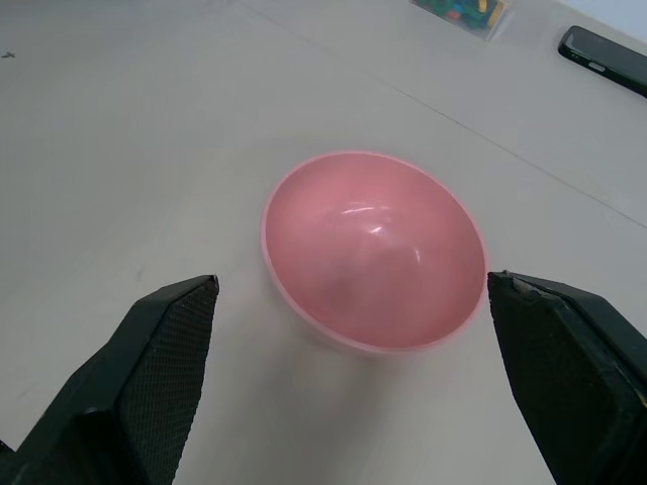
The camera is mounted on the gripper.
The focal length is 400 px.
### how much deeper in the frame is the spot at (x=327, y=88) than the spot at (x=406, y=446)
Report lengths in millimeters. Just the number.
167

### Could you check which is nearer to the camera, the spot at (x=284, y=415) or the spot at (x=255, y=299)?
spot at (x=284, y=415)

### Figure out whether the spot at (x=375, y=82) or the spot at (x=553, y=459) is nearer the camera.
spot at (x=553, y=459)

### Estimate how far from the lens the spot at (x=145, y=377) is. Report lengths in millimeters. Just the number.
64

